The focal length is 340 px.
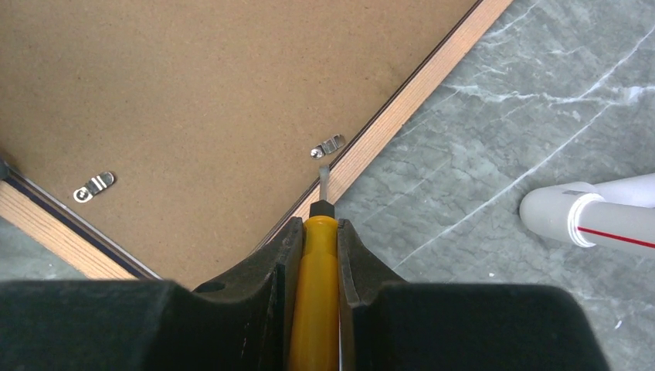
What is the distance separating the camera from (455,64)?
0.21 m

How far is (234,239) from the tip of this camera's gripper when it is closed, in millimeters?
75

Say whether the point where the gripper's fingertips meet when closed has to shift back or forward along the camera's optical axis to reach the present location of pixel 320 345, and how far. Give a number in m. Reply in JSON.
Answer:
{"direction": "back", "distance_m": 0.055}

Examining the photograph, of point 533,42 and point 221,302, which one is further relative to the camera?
point 533,42

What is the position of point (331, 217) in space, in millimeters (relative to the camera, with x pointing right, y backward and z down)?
(-1, -152, 15)

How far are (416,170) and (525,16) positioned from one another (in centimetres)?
13.7

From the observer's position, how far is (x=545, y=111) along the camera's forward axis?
24.6 centimetres

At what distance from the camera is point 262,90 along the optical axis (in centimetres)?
19.6

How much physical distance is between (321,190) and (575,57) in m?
0.22

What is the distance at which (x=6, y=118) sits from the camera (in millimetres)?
173

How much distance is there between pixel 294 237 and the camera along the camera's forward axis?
0.12m

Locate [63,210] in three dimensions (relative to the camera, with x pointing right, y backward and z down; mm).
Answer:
(-149, -183, 15)

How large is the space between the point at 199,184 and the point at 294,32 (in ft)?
0.34

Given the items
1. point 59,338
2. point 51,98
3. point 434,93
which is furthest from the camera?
point 434,93

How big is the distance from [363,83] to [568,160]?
172mm

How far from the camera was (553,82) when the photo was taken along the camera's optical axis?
24.5cm

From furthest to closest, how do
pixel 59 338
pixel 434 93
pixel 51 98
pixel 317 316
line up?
1. pixel 434 93
2. pixel 51 98
3. pixel 317 316
4. pixel 59 338

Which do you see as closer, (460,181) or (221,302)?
(221,302)

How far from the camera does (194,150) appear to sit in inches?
7.52

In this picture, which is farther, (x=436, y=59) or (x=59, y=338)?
(x=436, y=59)

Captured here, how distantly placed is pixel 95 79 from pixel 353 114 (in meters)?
0.14

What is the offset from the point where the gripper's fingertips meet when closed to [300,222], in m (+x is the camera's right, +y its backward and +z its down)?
(-0.008, 0.012, -0.003)

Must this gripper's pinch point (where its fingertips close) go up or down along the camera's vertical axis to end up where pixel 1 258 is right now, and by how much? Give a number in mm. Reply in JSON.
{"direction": "down", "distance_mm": 23}

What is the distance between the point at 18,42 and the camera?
0.563ft

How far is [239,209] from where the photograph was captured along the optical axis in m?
0.20

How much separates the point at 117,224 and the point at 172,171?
4.2cm

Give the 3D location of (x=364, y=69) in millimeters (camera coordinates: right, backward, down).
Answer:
(19, -207, -71)
